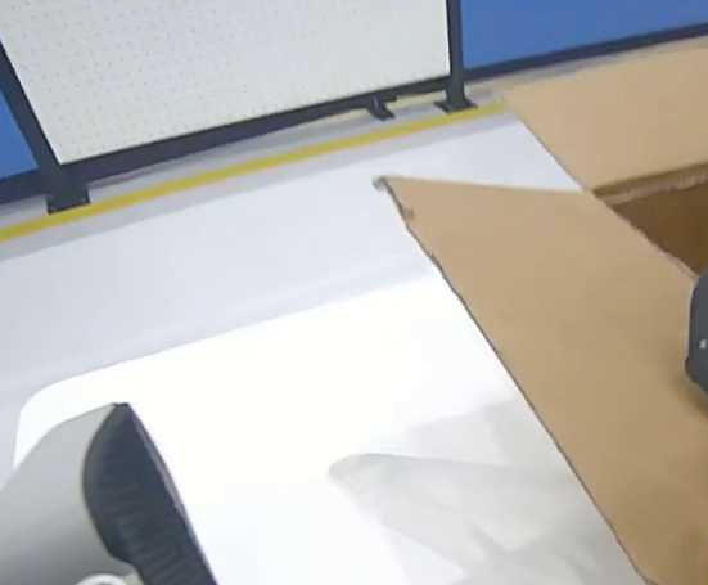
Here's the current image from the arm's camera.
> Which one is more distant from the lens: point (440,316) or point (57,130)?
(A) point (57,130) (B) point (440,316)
(A) point (57,130)
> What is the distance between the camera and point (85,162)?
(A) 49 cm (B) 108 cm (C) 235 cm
(C) 235 cm
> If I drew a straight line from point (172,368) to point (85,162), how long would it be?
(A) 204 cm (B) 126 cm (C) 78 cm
(A) 204 cm
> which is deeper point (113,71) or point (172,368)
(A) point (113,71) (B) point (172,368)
(A) point (113,71)
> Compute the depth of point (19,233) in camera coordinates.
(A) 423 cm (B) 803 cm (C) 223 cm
(C) 223 cm
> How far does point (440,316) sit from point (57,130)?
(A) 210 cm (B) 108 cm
(A) 210 cm
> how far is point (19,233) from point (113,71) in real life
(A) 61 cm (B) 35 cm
(A) 61 cm
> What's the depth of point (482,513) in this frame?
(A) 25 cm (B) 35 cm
(B) 35 cm
